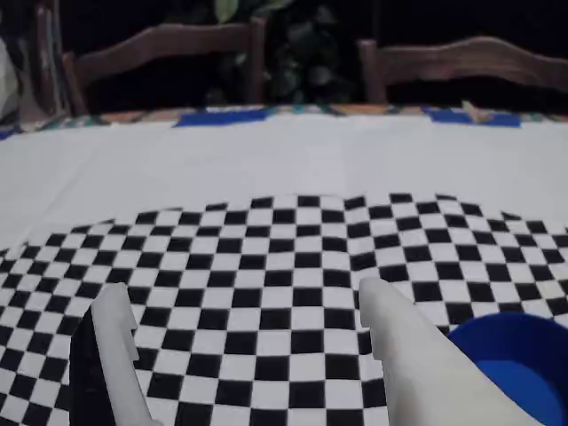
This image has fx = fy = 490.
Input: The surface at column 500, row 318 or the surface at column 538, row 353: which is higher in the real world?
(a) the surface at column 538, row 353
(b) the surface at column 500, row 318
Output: b
